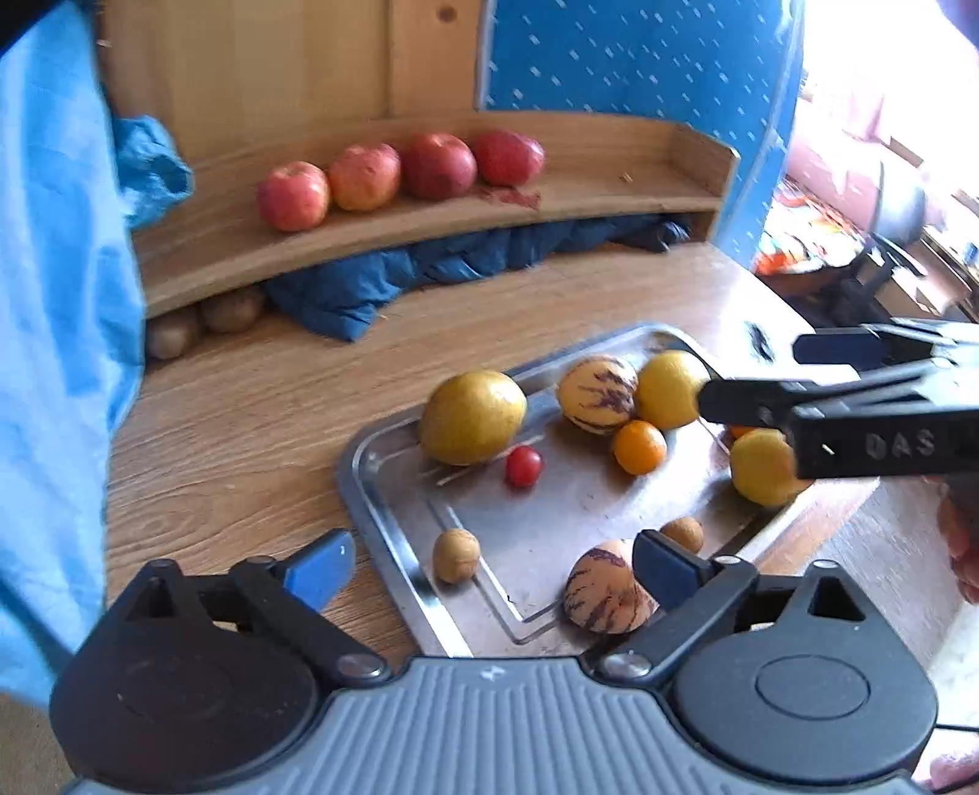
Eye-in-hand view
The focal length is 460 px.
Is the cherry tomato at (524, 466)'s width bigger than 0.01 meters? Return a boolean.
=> true
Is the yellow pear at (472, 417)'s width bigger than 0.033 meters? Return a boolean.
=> true
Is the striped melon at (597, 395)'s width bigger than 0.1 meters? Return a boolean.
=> false
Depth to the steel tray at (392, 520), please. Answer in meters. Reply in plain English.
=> The steel tray at (392, 520) lies at roughly 0.263 meters from the camera.
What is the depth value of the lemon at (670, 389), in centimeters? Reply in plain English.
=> Along the camera's viewing axis, the lemon at (670, 389) is 29.4 centimeters out.
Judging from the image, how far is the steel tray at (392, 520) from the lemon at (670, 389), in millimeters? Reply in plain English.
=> Measured point to point, the steel tray at (392, 520) and the lemon at (670, 389) are 202 millimeters apart.
